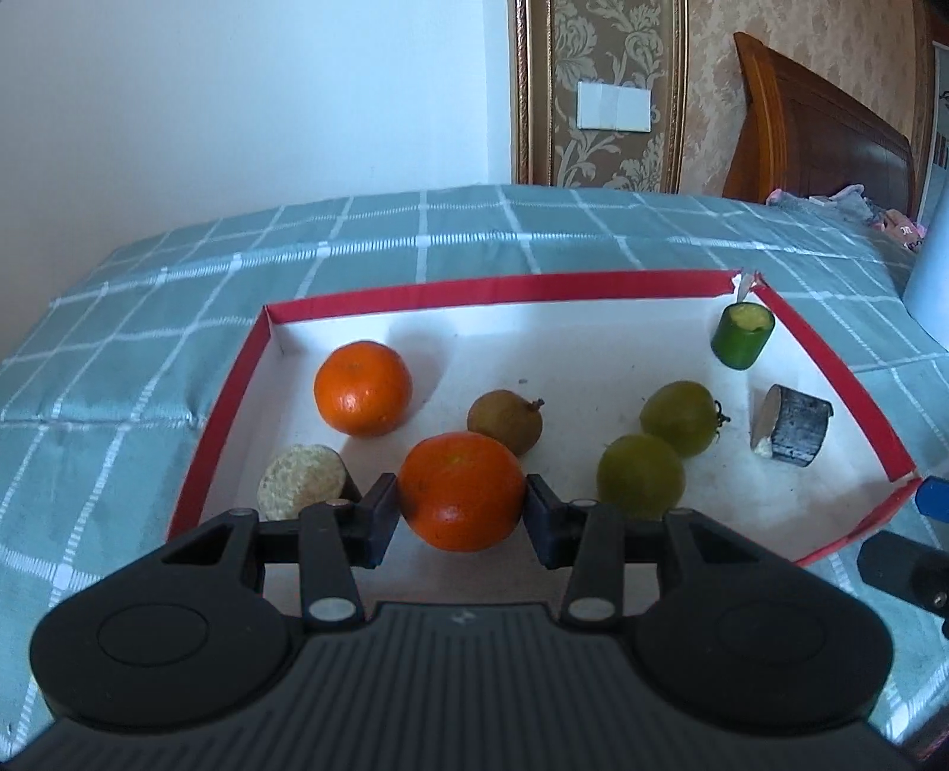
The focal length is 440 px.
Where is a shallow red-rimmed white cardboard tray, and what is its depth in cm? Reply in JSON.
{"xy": [505, 285], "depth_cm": 25.0}
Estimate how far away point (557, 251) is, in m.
0.361
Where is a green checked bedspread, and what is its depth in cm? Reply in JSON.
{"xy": [119, 333], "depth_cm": 29.4}
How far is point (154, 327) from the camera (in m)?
0.296
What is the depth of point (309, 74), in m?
0.569
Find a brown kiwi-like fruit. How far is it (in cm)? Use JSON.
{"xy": [505, 420], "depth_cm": 17.6}
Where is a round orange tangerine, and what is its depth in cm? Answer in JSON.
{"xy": [460, 490], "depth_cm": 12.7}
